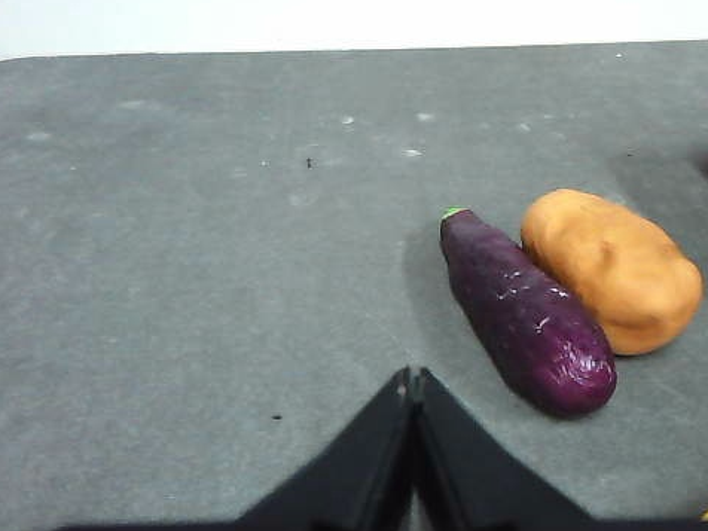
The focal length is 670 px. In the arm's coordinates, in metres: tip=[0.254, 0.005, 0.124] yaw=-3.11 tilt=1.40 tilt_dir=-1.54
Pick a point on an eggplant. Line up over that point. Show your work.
Eggplant: at (548, 350)
Spot straight below the gripper: below the image
Offset right in the image ≈ 0.054 m
Offset up in the image ≈ 0.111 m
Image right, in the arm's axes = (cos(yaw), sin(yaw)) = (cos(-3.11), sin(-3.11)) = (-1.000, -0.032)
Image up, in the arm's axes = (-sin(yaw), cos(yaw)) = (0.032, -1.000)
Move = offset right · image right + offset up · image up = 0.054 · (-1.000, -0.032) + 0.111 · (0.032, -1.000) = (-0.050, -0.113) m
New position = tip + move = (0.254, 0.005) + (-0.050, -0.113) = (0.204, -0.108) m
Distance to move = √((-0.050)² + (-0.113)²) = 0.124 m
Already lined up (within 0.02 m)? 0.124 ≥ 0.02, so no
